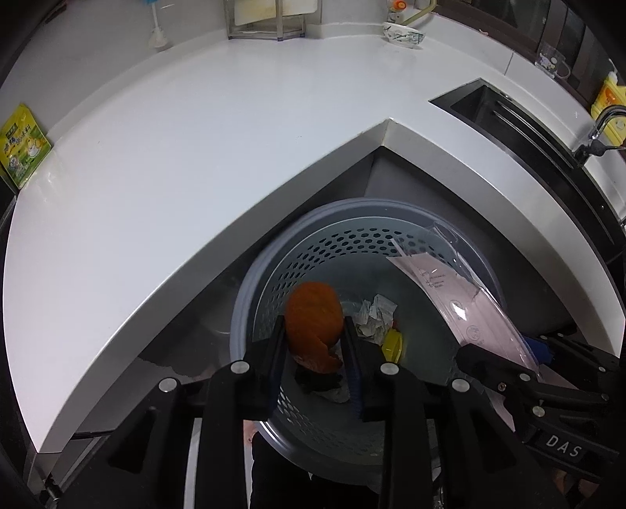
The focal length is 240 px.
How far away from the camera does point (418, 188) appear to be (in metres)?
0.246

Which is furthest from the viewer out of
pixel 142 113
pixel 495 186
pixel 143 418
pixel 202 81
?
pixel 202 81

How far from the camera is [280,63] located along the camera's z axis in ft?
0.858

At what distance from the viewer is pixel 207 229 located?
12.9 cm

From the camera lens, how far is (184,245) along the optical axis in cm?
12.4

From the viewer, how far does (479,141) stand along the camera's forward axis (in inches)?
7.51

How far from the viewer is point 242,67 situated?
258 millimetres

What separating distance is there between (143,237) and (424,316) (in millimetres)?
351

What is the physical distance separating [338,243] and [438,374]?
23.1 centimetres

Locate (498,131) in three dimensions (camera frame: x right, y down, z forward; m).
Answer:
(0.468, -0.330, 0.400)

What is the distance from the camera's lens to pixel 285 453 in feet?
0.432

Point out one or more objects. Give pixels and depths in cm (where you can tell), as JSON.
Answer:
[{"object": "grey perforated trash basket", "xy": [313, 234], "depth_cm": 22.2}, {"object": "black sink", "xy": [520, 125]}, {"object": "orange peel", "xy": [313, 325], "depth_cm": 9.4}, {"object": "metal rack", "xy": [270, 23]}, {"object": "bowl", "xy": [403, 33]}, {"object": "white L-shaped counter", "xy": [195, 137], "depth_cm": 17.1}]

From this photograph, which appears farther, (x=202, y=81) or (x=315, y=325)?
(x=202, y=81)

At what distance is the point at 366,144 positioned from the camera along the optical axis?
0.193m

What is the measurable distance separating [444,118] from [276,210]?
0.715ft

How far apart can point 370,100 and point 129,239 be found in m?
0.254

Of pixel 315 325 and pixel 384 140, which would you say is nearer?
pixel 315 325

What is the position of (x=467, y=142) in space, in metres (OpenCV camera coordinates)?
(0.158, -0.123, 0.186)
